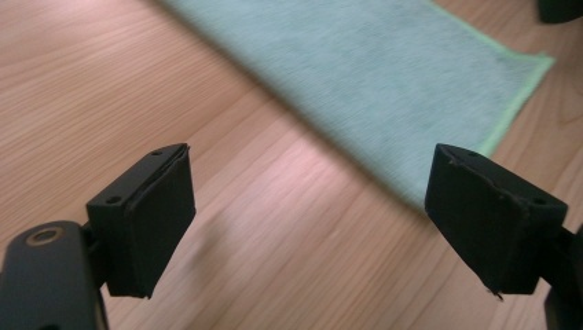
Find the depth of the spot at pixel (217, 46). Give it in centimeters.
16.7
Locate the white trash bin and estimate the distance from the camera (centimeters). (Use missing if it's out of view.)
missing
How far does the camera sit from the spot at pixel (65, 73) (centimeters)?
15.2
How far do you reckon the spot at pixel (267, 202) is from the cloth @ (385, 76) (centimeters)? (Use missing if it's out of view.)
9.8
